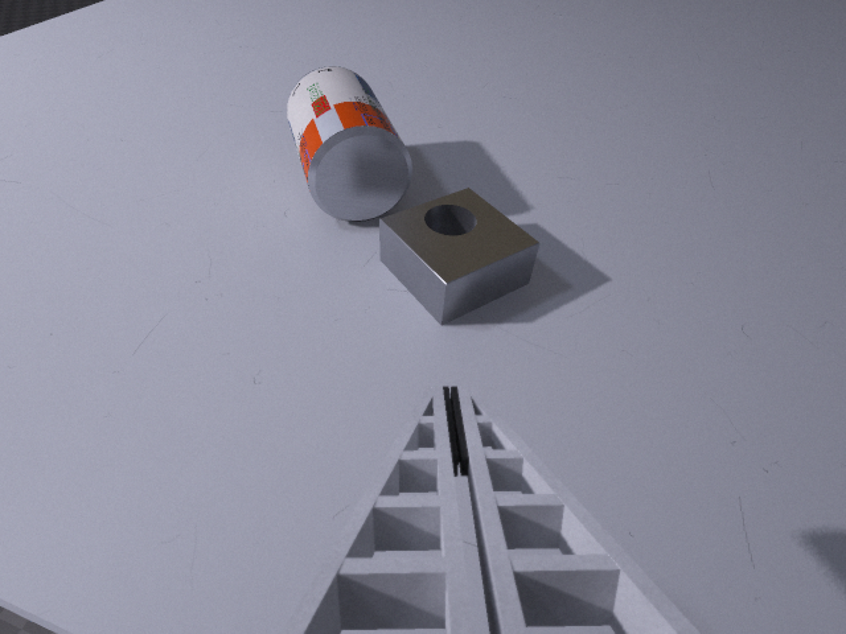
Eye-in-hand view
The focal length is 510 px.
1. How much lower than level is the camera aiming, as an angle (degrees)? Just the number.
46
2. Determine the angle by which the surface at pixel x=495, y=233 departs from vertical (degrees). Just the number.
90
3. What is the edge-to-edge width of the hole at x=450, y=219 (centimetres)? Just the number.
3.4
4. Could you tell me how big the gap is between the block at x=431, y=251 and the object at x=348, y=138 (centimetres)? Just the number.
3.2
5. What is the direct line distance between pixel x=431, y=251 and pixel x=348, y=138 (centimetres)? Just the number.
9.5
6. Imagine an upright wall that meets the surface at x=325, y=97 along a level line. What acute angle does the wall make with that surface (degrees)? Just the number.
71
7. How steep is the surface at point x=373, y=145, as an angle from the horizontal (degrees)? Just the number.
90
